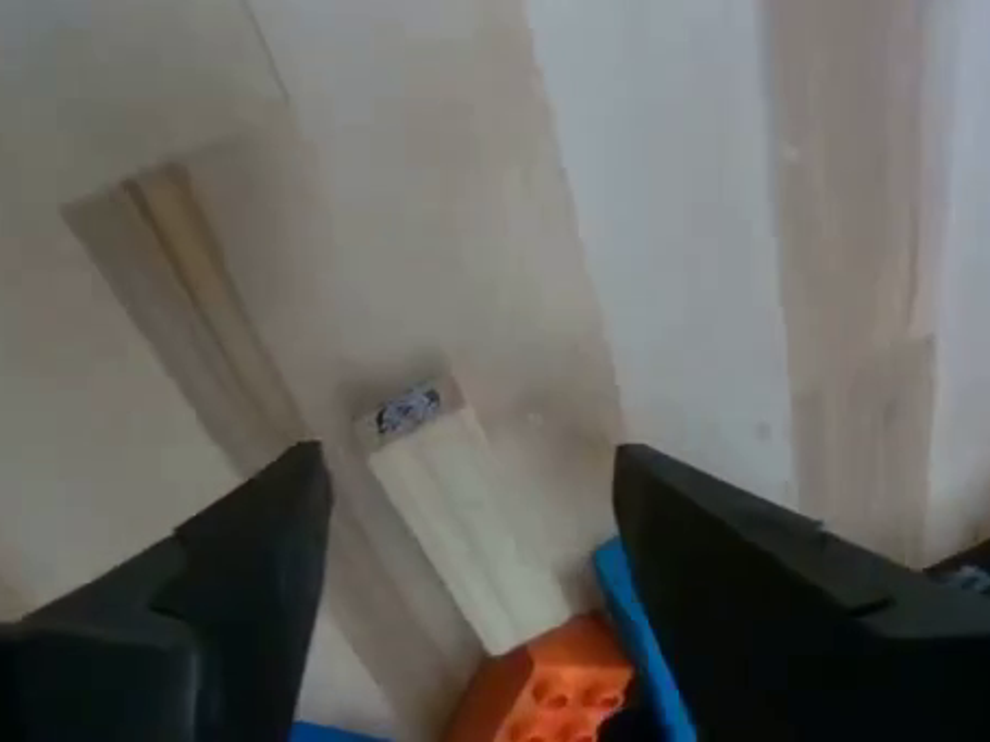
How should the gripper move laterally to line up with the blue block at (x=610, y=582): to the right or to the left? right
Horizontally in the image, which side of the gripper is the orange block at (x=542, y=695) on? right
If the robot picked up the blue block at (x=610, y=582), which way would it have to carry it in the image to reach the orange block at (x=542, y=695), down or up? down
